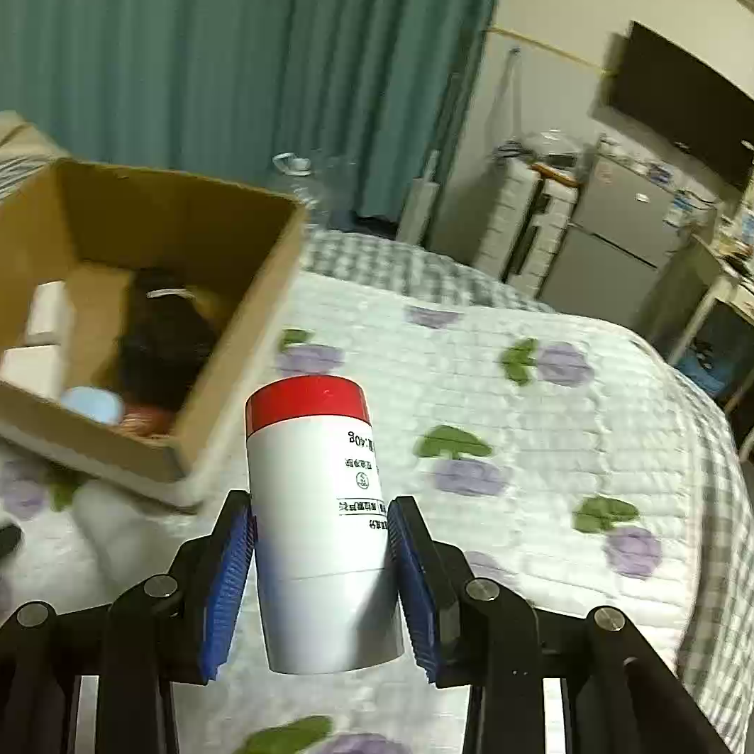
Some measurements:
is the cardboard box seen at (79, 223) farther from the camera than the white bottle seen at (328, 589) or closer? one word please farther
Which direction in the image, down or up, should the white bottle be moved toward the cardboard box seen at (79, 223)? up
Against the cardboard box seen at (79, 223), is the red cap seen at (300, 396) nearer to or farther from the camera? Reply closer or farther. closer
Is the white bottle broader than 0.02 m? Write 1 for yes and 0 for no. 1
